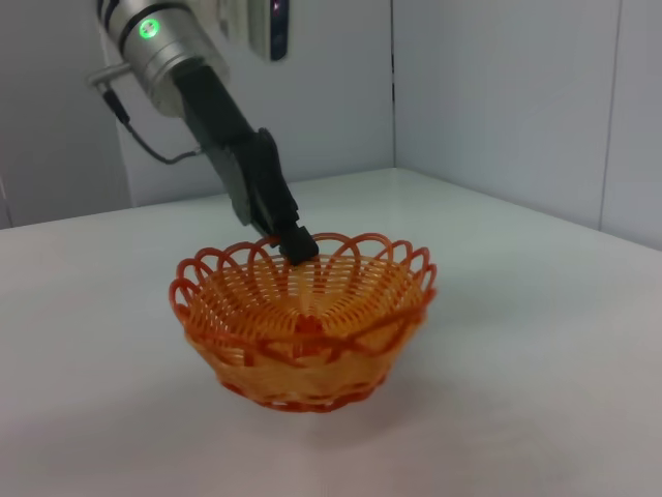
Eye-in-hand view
The surface at (29, 47) is more remote from the camera than the surface at (216, 200) by 20.5 centimeters.
From the viewpoint, the surface at (630, 294) is farther than the surface at (580, 466) by approximately 17.9 centimeters.
From the look of it, the surface at (227, 477) is 30.7 centimeters from the camera.
